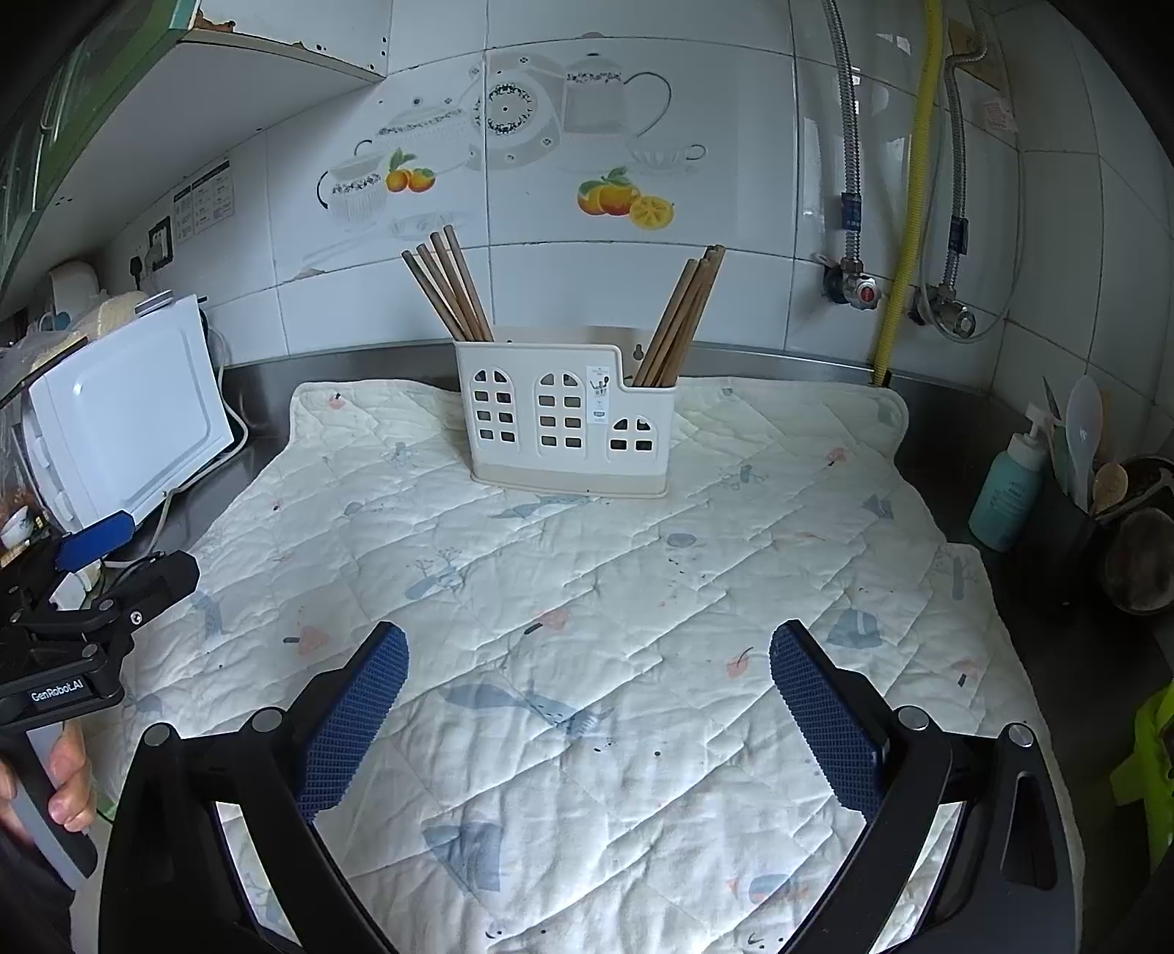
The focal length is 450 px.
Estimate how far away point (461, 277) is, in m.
0.32
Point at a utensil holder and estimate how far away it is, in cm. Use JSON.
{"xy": [552, 415], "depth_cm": 38.3}
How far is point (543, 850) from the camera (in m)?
0.17
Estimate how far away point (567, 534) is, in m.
0.37
